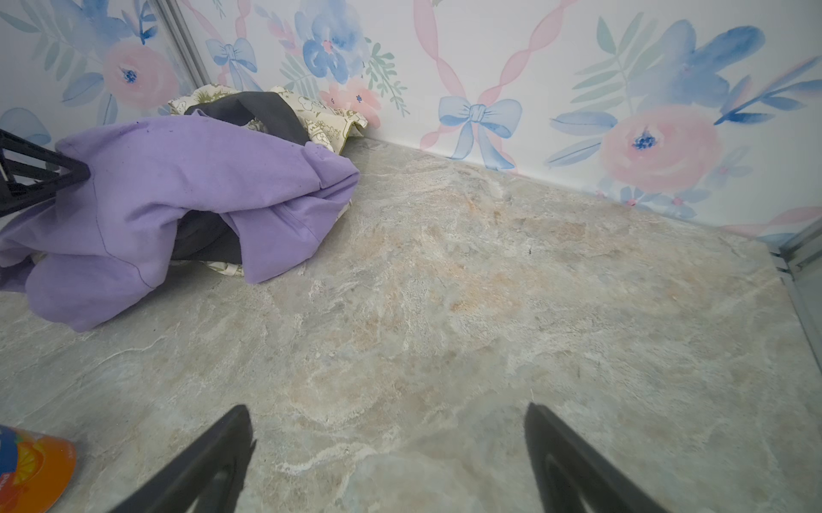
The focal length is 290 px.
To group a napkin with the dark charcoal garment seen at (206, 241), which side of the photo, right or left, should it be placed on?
left
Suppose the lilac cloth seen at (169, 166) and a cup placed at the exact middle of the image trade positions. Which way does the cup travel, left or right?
left
